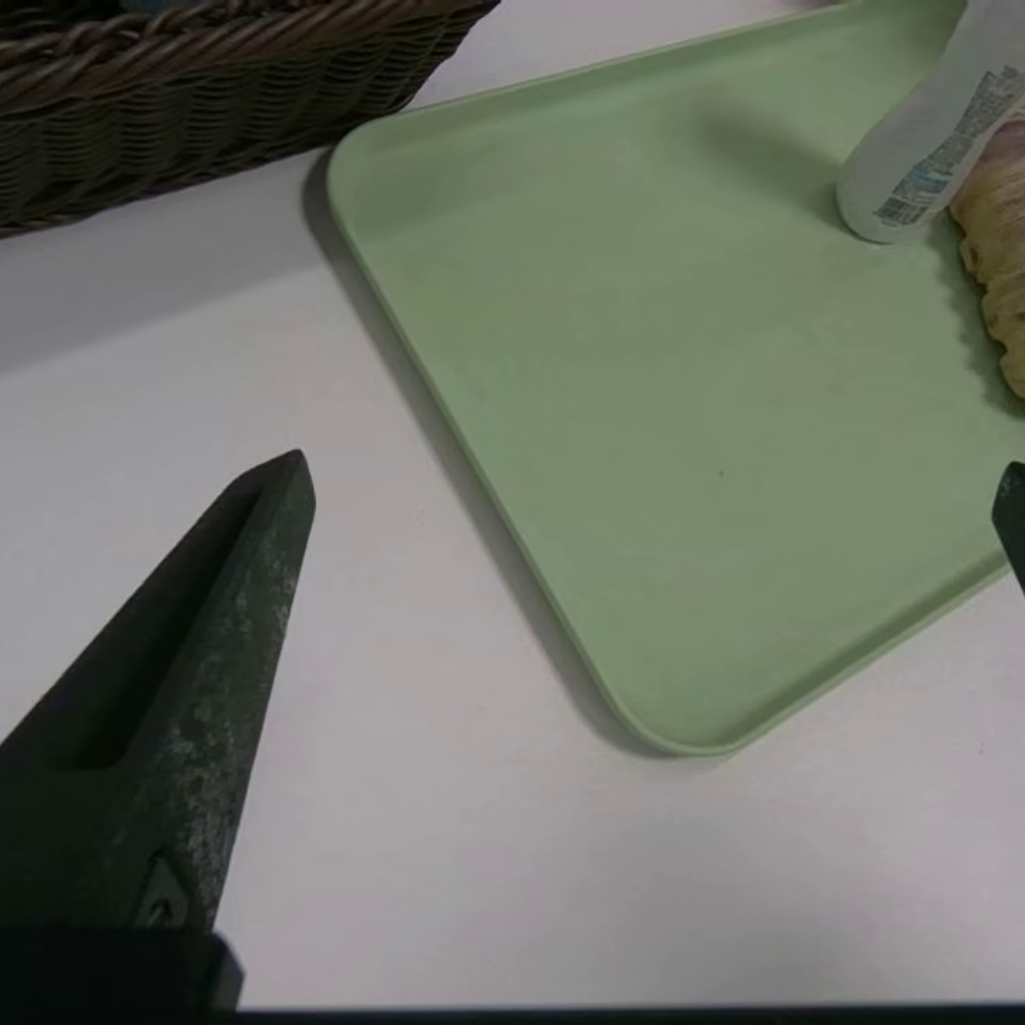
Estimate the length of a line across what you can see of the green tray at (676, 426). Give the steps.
Real span ≈ 27.0 cm
Edge pixels: (628, 57), (978, 587)
Span in pixels = √((978 - 628)² + (587 - 57)²) = 635 px
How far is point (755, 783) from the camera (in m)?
0.309
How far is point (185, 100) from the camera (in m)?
0.275
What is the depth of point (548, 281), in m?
0.359
